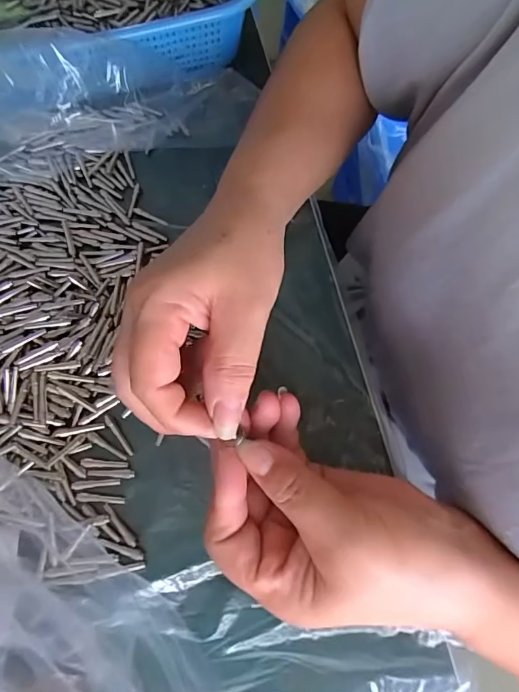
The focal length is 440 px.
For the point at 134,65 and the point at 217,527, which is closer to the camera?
the point at 217,527

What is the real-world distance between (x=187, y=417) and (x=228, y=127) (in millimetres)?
249

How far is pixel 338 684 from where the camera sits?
222mm

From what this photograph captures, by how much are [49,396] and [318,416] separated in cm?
17.1

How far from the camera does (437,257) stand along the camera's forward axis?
235 millimetres

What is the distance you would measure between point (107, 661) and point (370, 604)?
13.5cm

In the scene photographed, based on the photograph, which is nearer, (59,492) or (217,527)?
(217,527)

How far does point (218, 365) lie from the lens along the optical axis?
0.672 feet

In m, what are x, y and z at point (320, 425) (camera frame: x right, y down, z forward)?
(0.036, 0.048, 0.293)

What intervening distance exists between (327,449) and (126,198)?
0.23 m

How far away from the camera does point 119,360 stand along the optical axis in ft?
0.70

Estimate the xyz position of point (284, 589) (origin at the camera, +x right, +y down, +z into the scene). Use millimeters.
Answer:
(9, 105, 211)

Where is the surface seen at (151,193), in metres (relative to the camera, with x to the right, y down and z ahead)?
(-0.084, -0.118, 0.321)

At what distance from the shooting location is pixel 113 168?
319mm

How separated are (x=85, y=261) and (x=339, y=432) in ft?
0.68

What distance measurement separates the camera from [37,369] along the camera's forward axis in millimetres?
266

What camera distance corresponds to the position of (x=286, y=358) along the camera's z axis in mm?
297

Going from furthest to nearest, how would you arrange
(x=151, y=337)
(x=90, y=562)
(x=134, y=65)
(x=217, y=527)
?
1. (x=134, y=65)
2. (x=90, y=562)
3. (x=217, y=527)
4. (x=151, y=337)

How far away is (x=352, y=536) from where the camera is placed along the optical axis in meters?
0.20

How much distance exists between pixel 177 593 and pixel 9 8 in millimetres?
501

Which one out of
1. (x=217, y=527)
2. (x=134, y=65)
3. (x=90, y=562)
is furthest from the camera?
(x=134, y=65)

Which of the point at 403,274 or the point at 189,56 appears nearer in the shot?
the point at 403,274

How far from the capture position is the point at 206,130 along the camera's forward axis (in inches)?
13.12
